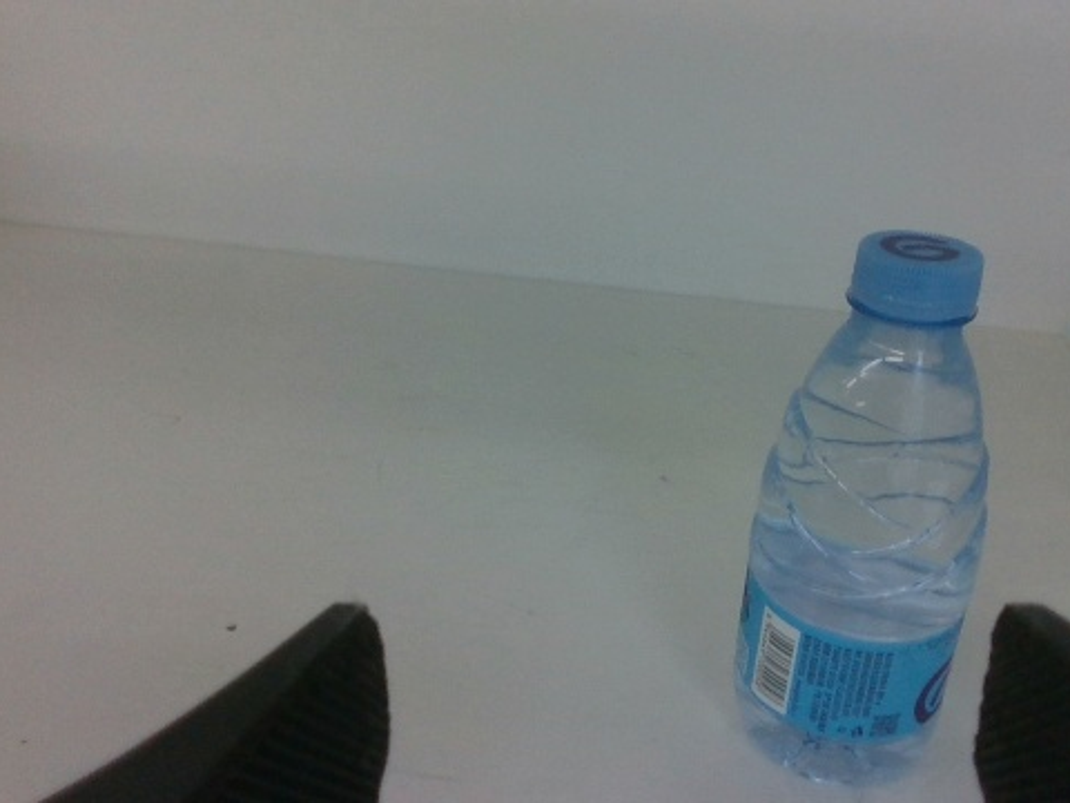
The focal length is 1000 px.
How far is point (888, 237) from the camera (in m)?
0.26
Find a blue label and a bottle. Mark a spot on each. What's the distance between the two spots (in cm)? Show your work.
Blue label: at (852, 690), depth ≈ 27.8 cm
Bottle: at (868, 525), depth ≈ 26.1 cm
Difference across the image ≈ 4.7 cm
Depth difference = 27.8 - 26.1 = 1.7 cm
Distance = √(difference across the image² + depth difference²) = √(4.7² + 1.7²) = 5.0 cm
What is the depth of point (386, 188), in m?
0.63
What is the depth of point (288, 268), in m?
0.65
